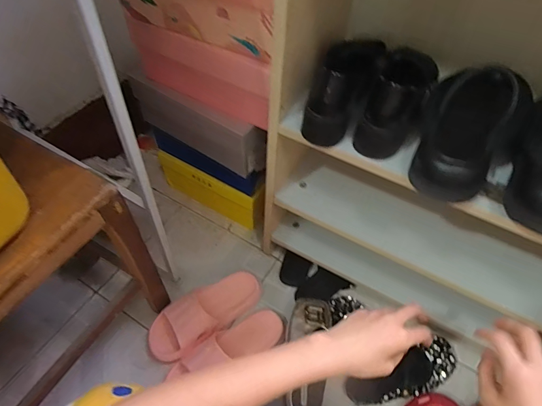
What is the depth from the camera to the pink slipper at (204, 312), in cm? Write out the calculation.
Edges: (148, 350), (256, 278)
Actual size across the line of sight: about 28.1 cm
Size in the image = sqrt((256 - 148)^2 + (350 - 278)^2) = 130 px
Focal length: about 370 px
Distance from the camera = focal length * actual size / size in the image = 370 * 28.1 / 130 = 80.0 cm
